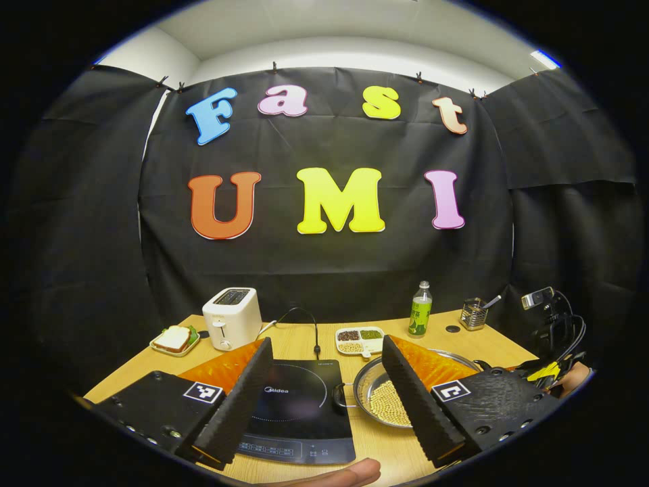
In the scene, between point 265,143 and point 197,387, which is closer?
point 197,387

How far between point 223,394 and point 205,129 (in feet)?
3.571

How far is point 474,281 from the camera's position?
82.2 cm

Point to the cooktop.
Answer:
(299, 412)

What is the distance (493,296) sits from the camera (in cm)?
80.2

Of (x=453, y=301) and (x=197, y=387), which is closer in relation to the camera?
(x=197, y=387)

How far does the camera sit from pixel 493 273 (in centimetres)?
83.4

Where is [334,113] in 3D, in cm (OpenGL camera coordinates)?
(3.8, 66.3, -80.6)

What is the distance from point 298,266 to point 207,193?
20.24 inches

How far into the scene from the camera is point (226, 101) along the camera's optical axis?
2.474 ft

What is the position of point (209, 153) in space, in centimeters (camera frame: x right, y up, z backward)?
(-50.5, 44.4, -77.1)

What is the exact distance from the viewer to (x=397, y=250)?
2.738 ft

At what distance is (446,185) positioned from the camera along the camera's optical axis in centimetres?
82.4

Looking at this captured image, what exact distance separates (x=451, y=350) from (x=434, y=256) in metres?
0.469

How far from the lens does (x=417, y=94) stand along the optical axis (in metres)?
0.805

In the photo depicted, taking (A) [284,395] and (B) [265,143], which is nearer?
(A) [284,395]

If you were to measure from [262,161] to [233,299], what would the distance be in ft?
1.994

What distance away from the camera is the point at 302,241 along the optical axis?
0.833 m
